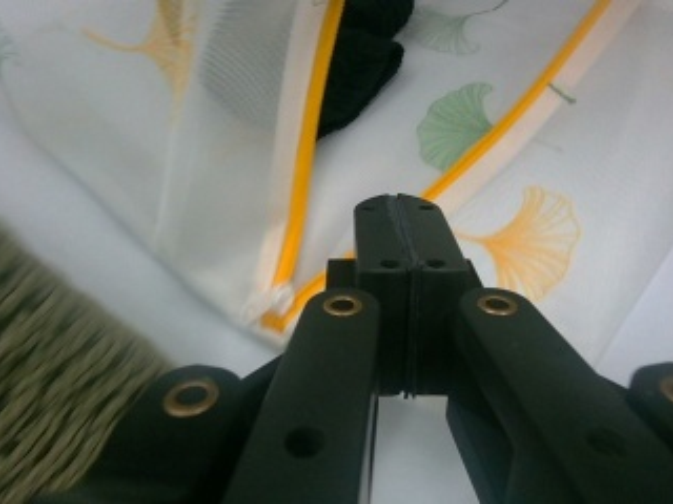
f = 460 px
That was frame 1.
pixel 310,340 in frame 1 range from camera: 68 mm
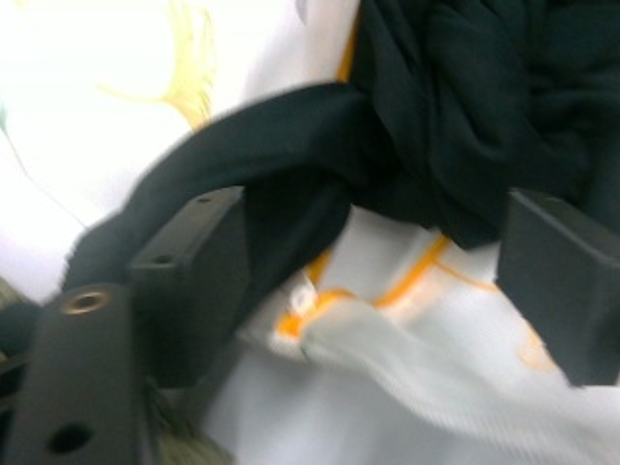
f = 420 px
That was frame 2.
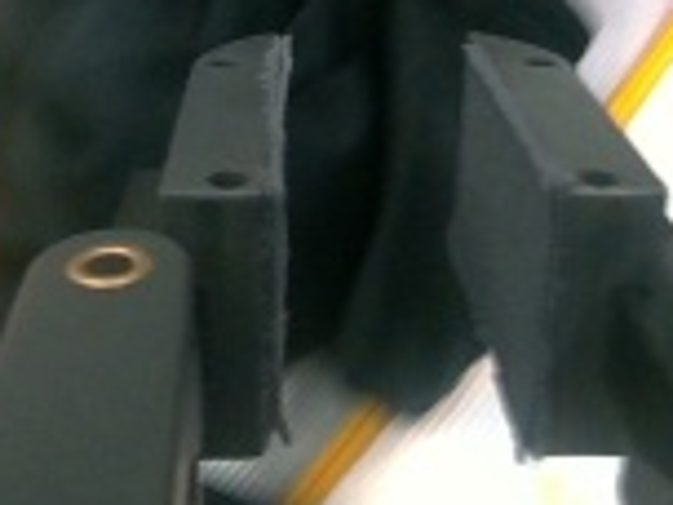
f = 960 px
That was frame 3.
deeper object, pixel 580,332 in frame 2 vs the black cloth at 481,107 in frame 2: The black cloth at 481,107 in frame 2
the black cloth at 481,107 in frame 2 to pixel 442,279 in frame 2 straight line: 69 mm
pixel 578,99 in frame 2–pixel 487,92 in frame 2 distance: 25 mm
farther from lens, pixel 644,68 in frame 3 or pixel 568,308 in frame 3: Pixel 644,68 in frame 3
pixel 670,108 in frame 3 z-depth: 182 mm
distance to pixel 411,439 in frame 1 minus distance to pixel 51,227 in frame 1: -90 mm
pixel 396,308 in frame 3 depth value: 144 mm
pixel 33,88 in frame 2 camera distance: 266 mm
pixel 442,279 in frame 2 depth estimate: 150 mm
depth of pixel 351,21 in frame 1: 243 mm
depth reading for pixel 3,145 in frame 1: 276 mm
